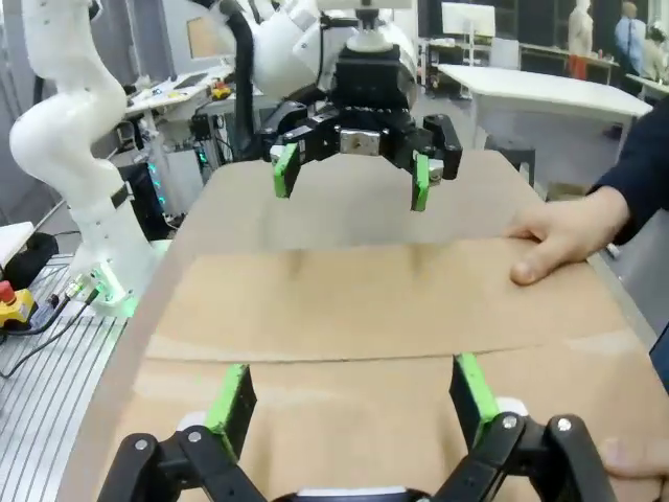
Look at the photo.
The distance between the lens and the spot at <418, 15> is 437.9 cm.
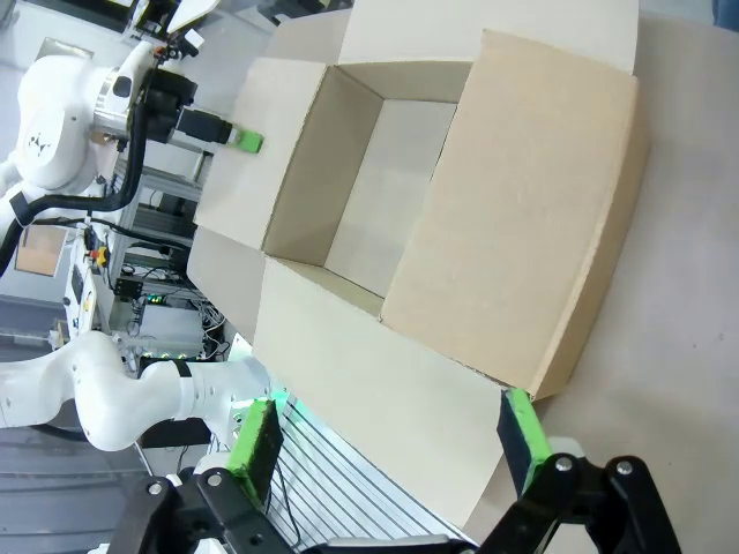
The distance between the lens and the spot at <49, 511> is 235.4 cm.
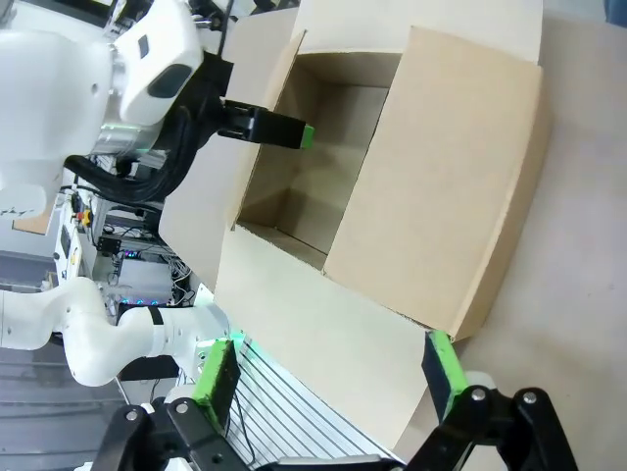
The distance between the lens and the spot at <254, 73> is 67.6 cm.
